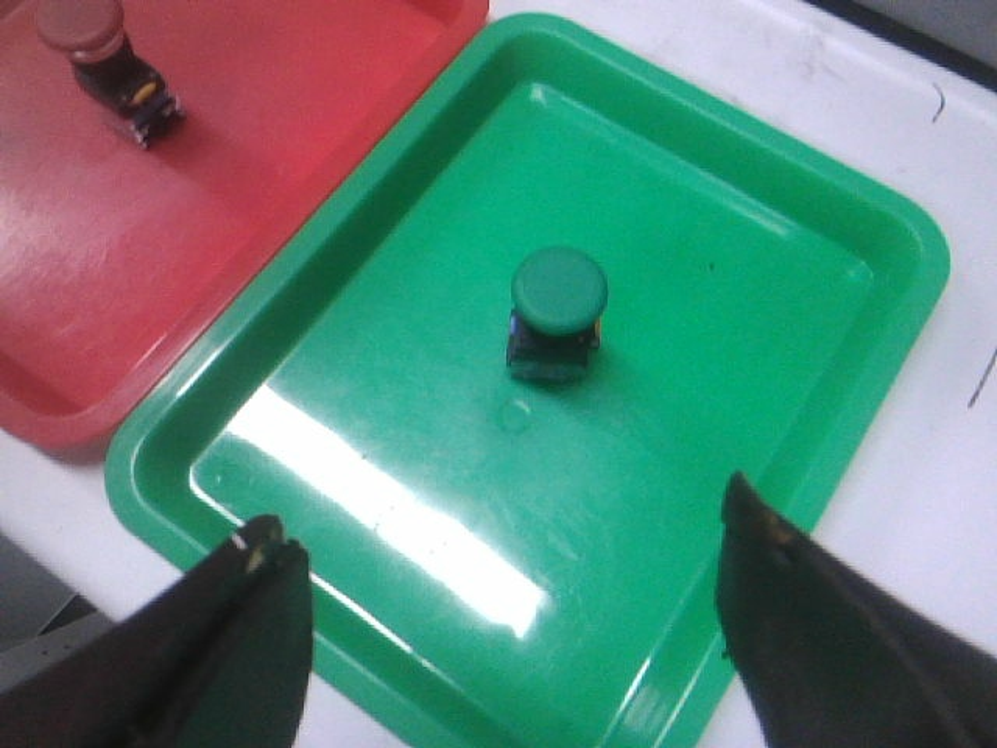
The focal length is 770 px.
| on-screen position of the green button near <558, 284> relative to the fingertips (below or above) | Above |
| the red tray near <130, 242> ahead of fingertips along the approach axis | 0.274 metres |
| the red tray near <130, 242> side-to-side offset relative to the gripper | Left 0.183 metres |
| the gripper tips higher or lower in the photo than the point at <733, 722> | Higher |
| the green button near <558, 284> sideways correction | Right 0.020 metres |
